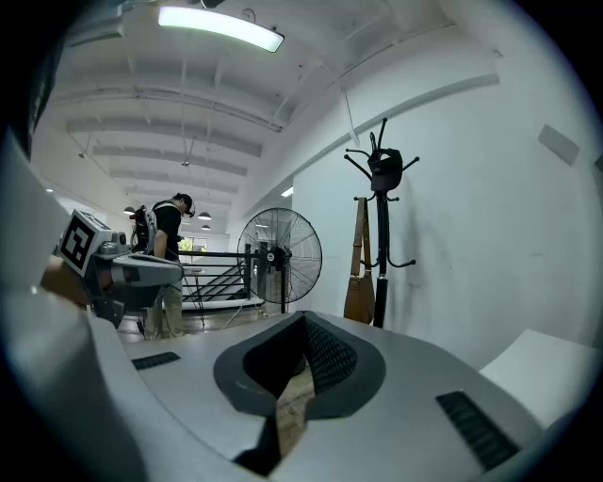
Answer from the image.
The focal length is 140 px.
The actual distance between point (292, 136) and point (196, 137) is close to 2.4 metres.
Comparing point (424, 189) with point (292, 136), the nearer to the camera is point (424, 189).
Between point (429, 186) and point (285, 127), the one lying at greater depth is point (285, 127).
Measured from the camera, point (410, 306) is 0.7 metres away.
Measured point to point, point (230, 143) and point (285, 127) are 1.6 metres apart.
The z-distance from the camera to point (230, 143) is 2.9 metres.
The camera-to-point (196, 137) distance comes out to 2.4 metres.
